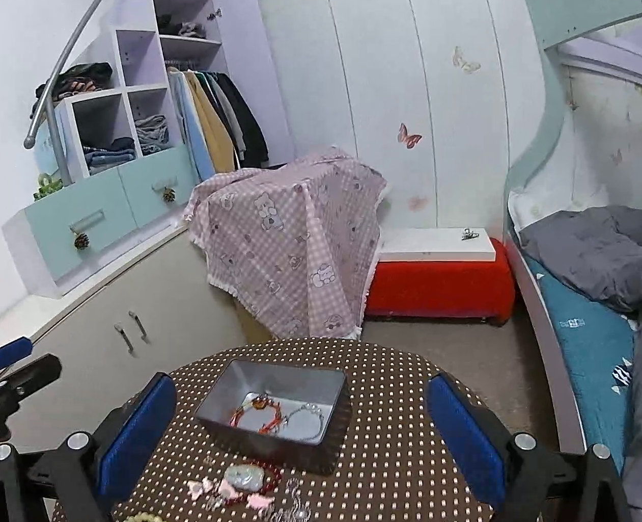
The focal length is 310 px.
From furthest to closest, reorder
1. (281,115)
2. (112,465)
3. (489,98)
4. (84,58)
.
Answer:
(281,115)
(489,98)
(84,58)
(112,465)

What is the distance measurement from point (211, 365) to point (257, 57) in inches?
60.95

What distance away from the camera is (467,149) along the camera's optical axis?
1376 millimetres

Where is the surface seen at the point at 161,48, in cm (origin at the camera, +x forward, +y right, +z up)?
(97.7, -64.2, 92.0)

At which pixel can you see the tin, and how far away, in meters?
(271,410), 0.346 meters

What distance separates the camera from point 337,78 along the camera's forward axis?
140.4cm

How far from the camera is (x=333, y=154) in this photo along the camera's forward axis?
4.846 ft

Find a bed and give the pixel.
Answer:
(597, 334)

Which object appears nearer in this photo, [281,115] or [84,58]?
[84,58]

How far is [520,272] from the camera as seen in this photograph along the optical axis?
46.26 inches

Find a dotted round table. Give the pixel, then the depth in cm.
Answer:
(403, 492), 23.1 cm

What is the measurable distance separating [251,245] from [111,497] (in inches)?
42.67

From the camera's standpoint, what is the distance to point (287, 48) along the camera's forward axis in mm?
1378

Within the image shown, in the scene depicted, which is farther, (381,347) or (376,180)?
(376,180)

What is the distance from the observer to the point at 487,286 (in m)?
1.29

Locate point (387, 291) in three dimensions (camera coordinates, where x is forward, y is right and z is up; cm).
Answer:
(146.1, 31.3, -14.2)

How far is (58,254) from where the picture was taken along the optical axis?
0.67 meters

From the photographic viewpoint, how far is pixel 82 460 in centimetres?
4.9

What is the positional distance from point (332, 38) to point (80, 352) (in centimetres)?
167.4

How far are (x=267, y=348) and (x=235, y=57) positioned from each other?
1.57 m
